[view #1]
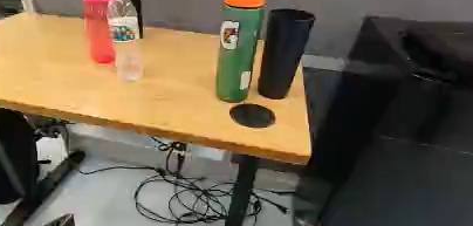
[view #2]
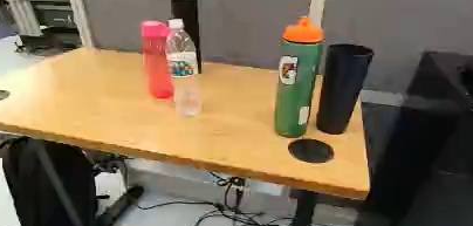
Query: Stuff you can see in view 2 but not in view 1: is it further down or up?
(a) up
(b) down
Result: a
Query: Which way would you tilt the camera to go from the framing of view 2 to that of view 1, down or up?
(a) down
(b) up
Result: a
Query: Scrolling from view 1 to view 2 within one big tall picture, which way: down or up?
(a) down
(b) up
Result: b
